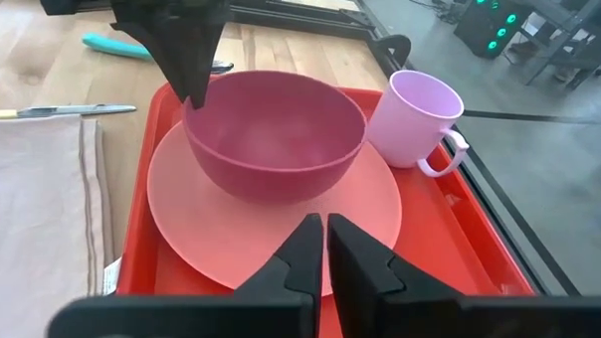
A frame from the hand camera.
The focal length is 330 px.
> In order to align with the napkin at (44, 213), should the arm translate left or right?
Left
> How far apart sideways are the gripper tips and the mug, and in what direction?
11.4 centimetres right
> Relative to the TCP, is the teal handle at (105, 45) off to the right?
No
> Teleop check: in the wrist view, should I jog up or down to line up with the teal handle at (105, 45), and how far?
7.0 centimetres up
> What's the vertical misalignment between the gripper heading and the mug, seen in the wrist cam?
0.2 centimetres up
> Please tell me the depth of the napkin as seen from the camera.
Approx. 26.0 centimetres
